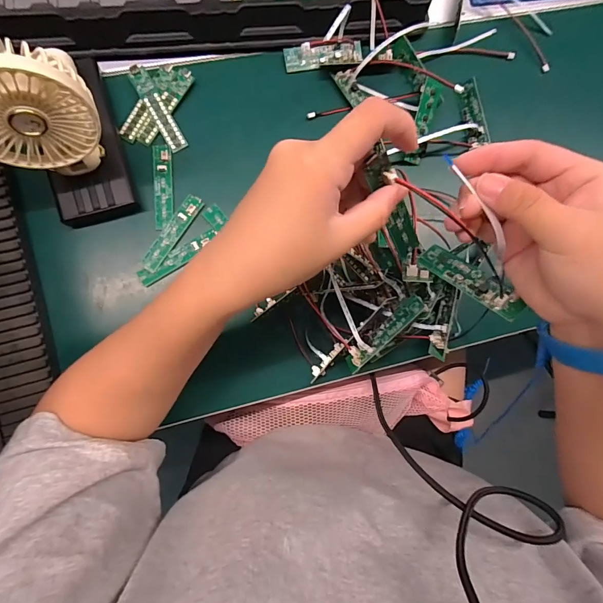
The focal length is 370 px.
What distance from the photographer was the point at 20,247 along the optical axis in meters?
0.33

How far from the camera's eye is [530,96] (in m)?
0.42

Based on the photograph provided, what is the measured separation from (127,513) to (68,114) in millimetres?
270

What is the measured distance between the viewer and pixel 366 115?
0.17 metres

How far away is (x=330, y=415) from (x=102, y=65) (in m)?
0.42

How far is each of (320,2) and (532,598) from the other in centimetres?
50.2

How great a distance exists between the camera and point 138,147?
361 millimetres

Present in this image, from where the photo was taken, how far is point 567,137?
0.42 metres

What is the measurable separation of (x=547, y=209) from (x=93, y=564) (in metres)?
0.29

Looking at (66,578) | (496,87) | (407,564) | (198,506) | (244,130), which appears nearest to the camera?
(66,578)

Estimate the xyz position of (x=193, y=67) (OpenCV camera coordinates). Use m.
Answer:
(-0.108, -0.234, 0.366)

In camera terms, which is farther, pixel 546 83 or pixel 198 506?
pixel 546 83

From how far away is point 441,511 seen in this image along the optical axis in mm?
276

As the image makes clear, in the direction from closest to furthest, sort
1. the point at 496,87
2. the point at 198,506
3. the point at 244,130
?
the point at 198,506, the point at 244,130, the point at 496,87

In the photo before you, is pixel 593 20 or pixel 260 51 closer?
pixel 260 51

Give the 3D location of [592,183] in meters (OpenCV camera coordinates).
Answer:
(0.144, -0.058, 0.181)

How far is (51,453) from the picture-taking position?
22.9cm

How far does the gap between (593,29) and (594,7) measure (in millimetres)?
22

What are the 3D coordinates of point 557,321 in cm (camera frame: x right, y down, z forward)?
(14.8, 1.2, 21.3)

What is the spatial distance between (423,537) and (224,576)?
140 mm

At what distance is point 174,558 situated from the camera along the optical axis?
0.687 ft

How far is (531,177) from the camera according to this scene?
0.662 ft

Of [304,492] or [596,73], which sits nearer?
[304,492]
